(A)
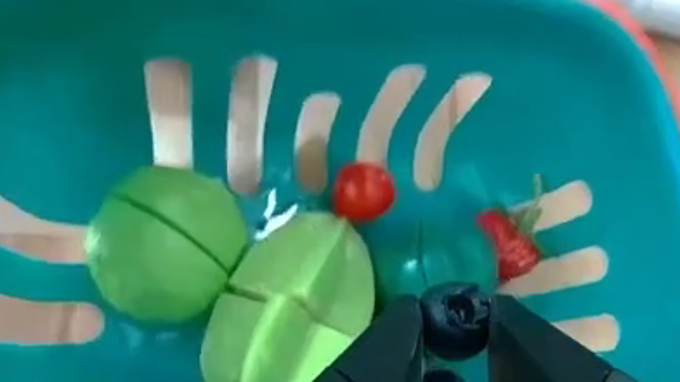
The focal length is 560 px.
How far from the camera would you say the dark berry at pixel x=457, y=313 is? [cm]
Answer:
9.9cm.
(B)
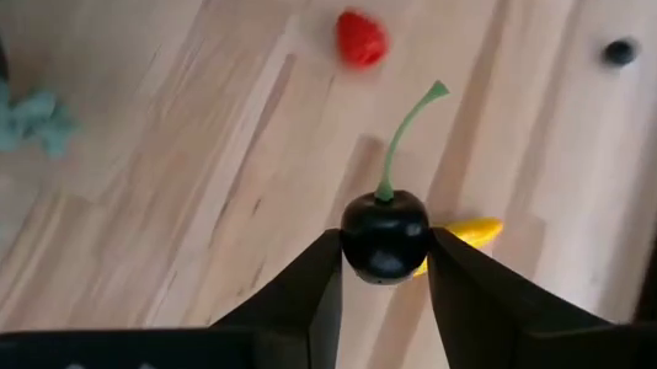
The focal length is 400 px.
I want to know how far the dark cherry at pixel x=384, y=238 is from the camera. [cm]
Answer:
9.8cm.
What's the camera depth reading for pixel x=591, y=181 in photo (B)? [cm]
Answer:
21.3cm.
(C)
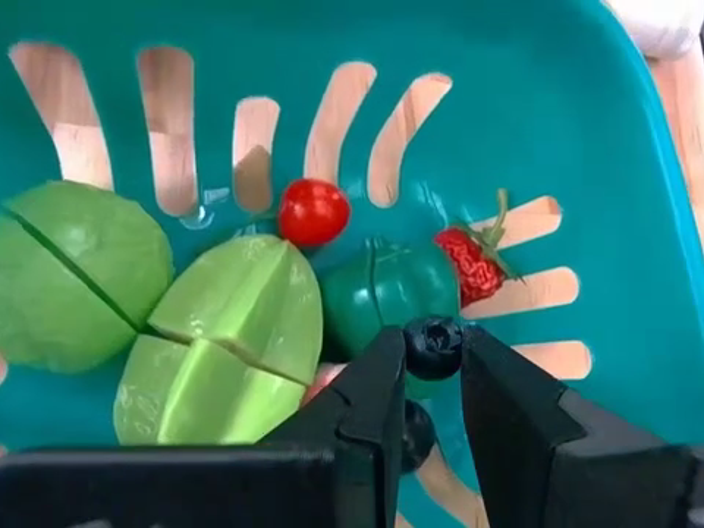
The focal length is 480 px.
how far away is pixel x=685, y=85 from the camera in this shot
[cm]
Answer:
28.6cm.
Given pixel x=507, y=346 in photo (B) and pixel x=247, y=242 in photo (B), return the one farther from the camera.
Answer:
Pixel x=247, y=242 in photo (B).
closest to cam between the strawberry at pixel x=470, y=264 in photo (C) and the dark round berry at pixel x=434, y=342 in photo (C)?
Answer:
The dark round berry.
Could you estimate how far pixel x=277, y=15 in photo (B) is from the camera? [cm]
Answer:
18.7cm.
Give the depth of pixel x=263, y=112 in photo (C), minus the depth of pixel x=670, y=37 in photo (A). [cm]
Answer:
-16.7cm.
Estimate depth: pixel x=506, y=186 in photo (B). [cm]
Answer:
20.4cm.
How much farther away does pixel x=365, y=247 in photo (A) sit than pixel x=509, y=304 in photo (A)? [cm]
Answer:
11.3cm.
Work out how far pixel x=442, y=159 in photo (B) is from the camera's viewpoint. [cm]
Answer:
19.8cm.
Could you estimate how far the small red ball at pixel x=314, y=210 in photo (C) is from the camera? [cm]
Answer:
16.8cm.
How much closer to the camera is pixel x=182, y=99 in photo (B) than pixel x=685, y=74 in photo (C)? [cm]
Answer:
10.9cm.
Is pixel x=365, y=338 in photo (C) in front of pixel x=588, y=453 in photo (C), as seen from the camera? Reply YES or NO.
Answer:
NO.
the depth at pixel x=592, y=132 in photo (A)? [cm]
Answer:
20.2cm.
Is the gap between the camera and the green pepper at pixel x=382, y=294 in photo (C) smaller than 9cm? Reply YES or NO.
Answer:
NO.
